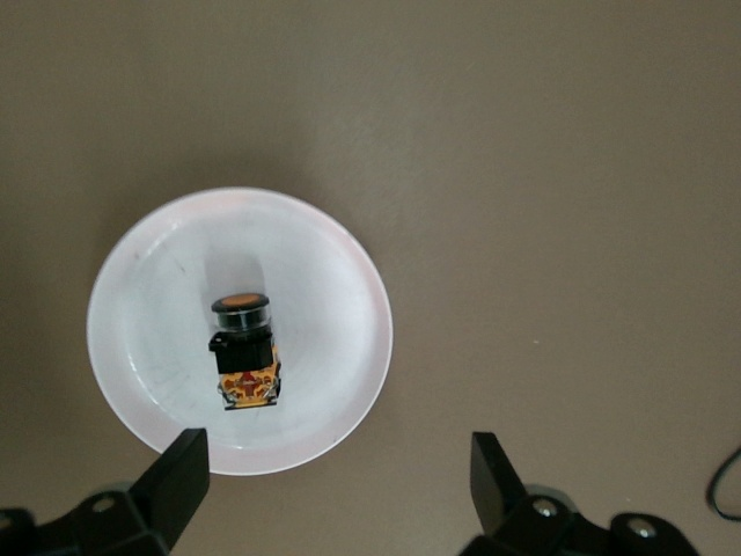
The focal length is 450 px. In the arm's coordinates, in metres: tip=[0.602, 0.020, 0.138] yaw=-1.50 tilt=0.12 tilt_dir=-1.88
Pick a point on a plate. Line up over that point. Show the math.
Plate: at (330, 313)
Going straight down, the gripper lands at: (331, 337)
Gap right in the image ~ 0.000 m
Gap up in the image ~ 0.016 m
Image right, in the arm's axes = (cos(yaw), sin(yaw)) = (cos(-1.50), sin(-1.50)) = (0.071, -0.997)
Image up, in the arm's axes = (-sin(yaw), cos(yaw)) = (0.997, 0.071)
Move = gap right * image right + gap up * image up = 0.000 * (0.071, -0.997) + 0.016 * (0.997, 0.071) = (0.016, 0.001) m
Target = tip + move = (0.602, 0.020) + (0.016, 0.001) = (0.618, 0.021) m
Distance to move = sqrt(0.016**2 + 0.001**2) = 0.016 m
Lined up before moving (within 0.02 m)? 0.016 < 0.02, so yes
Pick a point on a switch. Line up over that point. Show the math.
Switch: at (243, 348)
Going straight down, the gripper lands at: (331, 337)
Gap right in the image ~ -0.053 m
Gap up in the image ~ 0.003 m
Image right, in the arm's axes = (cos(yaw), sin(yaw)) = (cos(-1.50), sin(-1.50)) = (0.071, -0.997)
Image up, in the arm's axes = (-sin(yaw), cos(yaw)) = (0.997, 0.071)
Move = gap right * image right + gap up * image up = -0.053 * (0.071, -0.997) + 0.003 * (0.997, 0.071) = (-0.001, 0.053) m
Target = tip + move = (0.602, 0.020) + (-0.001, 0.053) = (0.601, 0.073) m
Distance to move = sqrt((-0.001)**2 + 0.053**2) = 0.053 m
Lined up before moving (within 0.02 m)? 0.053 >= 0.02, so no
